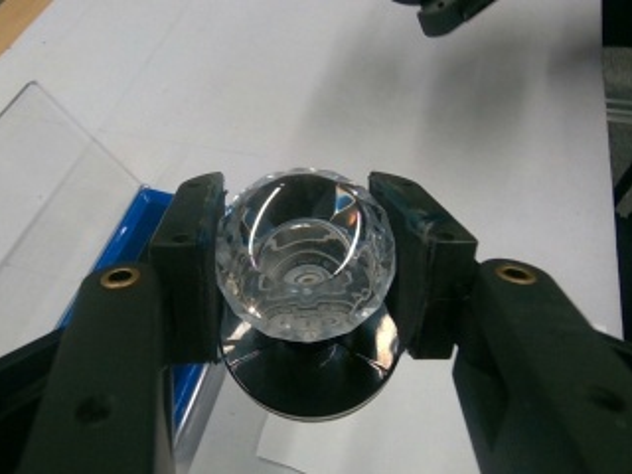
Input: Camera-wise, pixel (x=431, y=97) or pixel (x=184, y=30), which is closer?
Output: pixel (x=431, y=97)
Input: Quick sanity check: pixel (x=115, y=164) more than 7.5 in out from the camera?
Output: yep
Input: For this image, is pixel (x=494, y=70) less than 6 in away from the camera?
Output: nope
